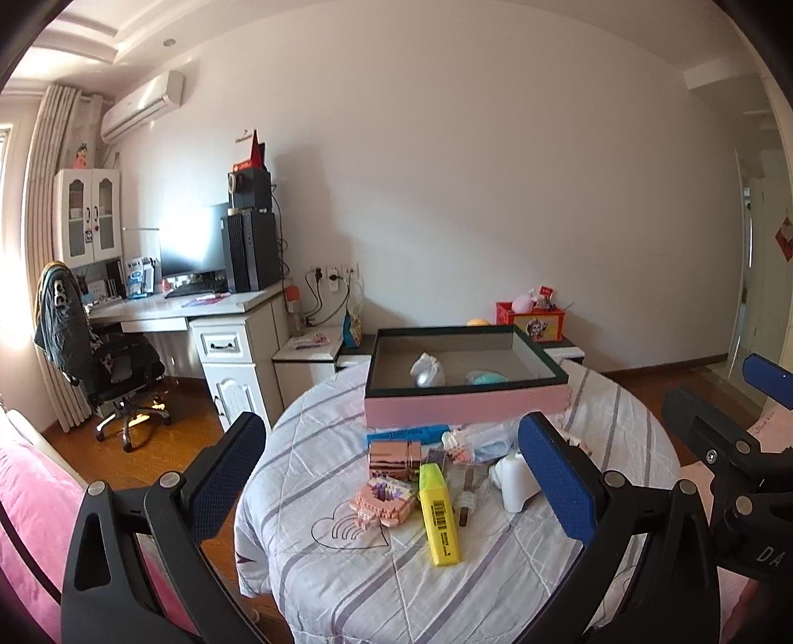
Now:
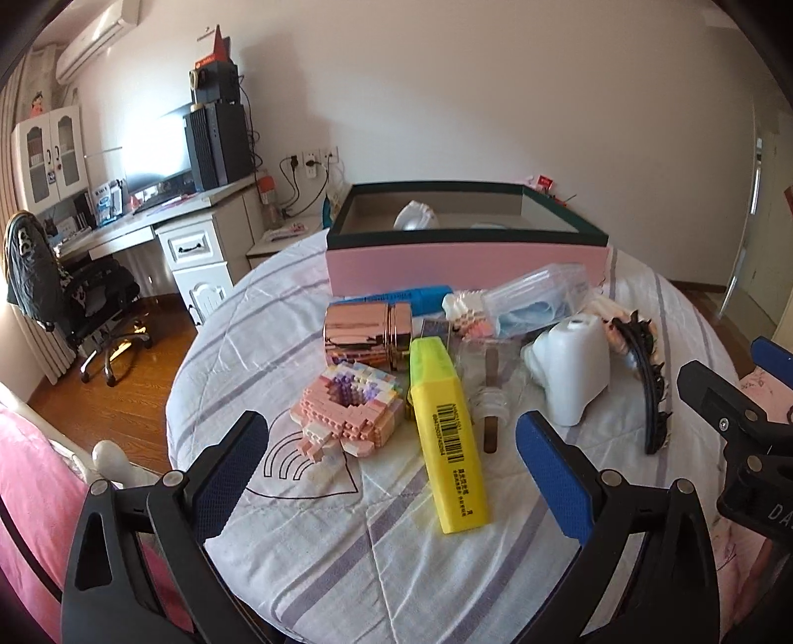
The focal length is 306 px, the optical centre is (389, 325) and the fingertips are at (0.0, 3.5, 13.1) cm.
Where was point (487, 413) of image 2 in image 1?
[463, 505]
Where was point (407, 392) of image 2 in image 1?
[417, 494]
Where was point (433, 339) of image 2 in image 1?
[433, 465]
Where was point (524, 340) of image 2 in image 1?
[491, 463]
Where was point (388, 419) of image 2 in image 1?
[406, 508]
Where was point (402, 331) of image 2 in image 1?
[415, 459]
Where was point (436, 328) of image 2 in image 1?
[436, 455]
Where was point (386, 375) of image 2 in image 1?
[405, 484]
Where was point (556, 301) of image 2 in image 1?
[508, 441]
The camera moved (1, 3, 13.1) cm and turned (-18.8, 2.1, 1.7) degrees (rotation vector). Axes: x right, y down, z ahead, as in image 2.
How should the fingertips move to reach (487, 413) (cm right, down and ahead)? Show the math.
In image 1: (463, 505)
Lens distortion: too large to triangulate
Depth by eye: about 14.1 cm
Right of the camera: about 4.9 cm
Down from the camera: about 4.4 cm
Offset = (right, down, depth) - fingertips = (4.9, 4.4, 14.1) - (0.0, 3.5, 13.1) = (4.9, 0.9, 1.0) cm
Is that point where the fingertips would close? maybe
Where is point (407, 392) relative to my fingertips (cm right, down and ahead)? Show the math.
In image 1: (417, 494)
Lens distortion: too large to triangulate
Depth by eye: about 16.6 cm
Right of the camera = (x - centre x) * depth / focal length = (407 - 389) * 16.6 / 306 = 1.0 cm
Down from the camera = (y - centre y) * depth / focal length = (392 - 325) * 16.6 / 306 = 3.6 cm
Offset = (right, down, depth) - fingertips = (1.0, 3.6, 16.6) - (0.0, 3.5, 13.1) = (1.0, 0.1, 3.5) cm
Is that point where the fingertips would close? no
